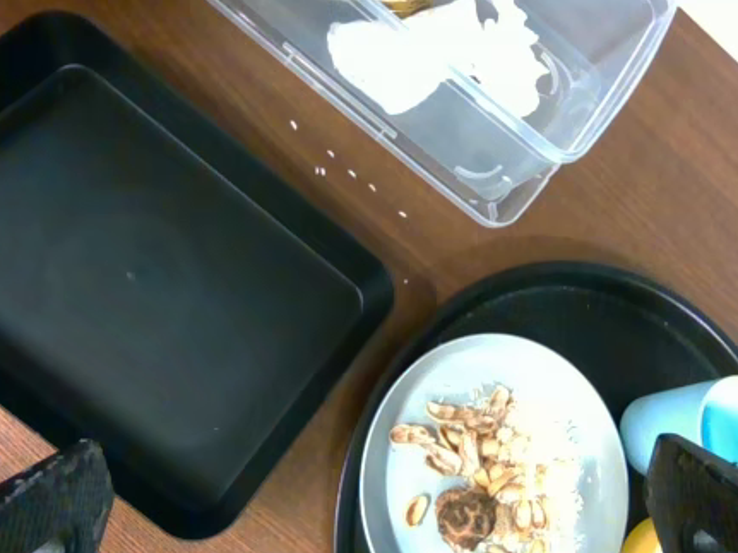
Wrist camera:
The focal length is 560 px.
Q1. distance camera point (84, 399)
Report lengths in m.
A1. Roughly 0.315 meters.

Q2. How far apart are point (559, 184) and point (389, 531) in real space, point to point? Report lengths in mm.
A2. Roughly 288 millimeters.

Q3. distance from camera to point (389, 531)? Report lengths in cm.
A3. Roughly 33.2 centimeters.

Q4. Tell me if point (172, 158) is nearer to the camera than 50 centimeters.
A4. Yes.

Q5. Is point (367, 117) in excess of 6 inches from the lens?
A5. Yes.

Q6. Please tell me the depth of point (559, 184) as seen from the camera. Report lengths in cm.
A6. Roughly 44.1 centimeters.

